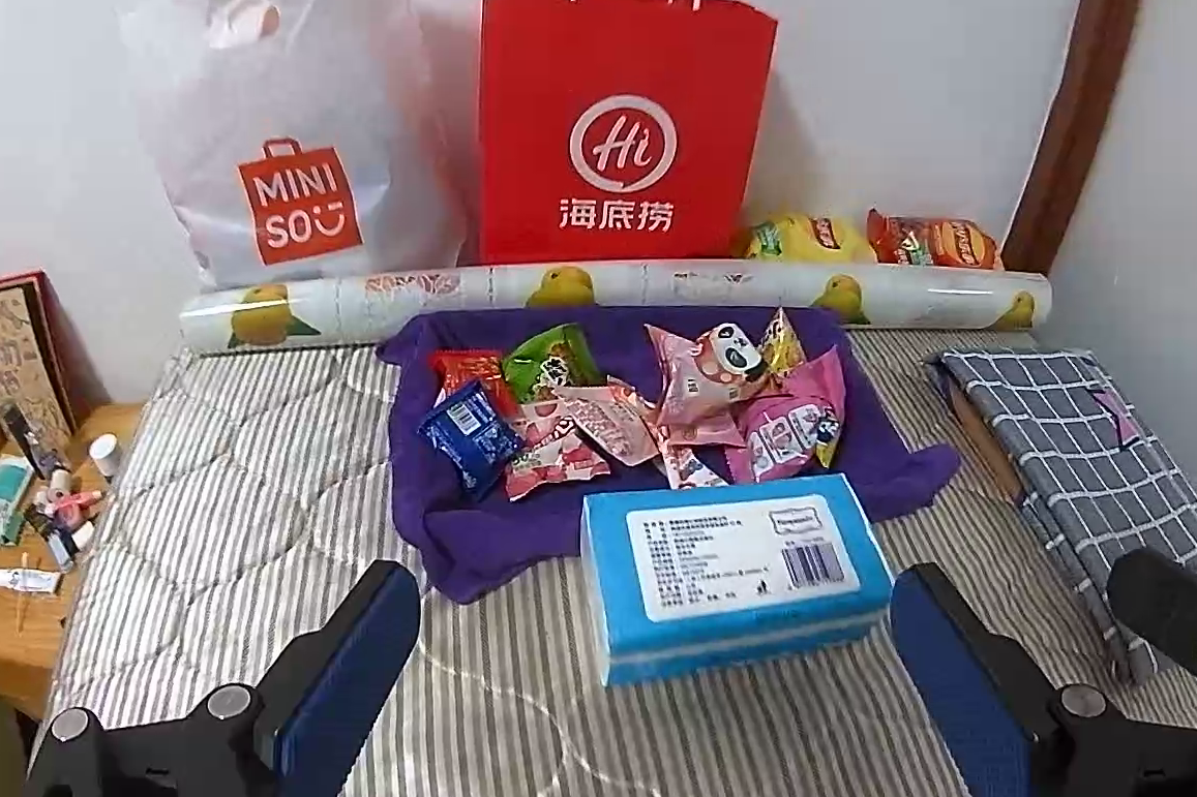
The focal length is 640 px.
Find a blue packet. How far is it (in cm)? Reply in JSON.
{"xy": [468, 437], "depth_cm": 38.5}
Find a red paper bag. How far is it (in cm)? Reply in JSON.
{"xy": [621, 132], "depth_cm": 47.1}
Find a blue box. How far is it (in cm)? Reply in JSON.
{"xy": [729, 577], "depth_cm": 30.7}
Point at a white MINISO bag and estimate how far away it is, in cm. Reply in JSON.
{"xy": [295, 132], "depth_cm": 37.8}
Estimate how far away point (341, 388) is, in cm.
45.4
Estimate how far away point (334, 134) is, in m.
0.39
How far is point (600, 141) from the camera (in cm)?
47.2
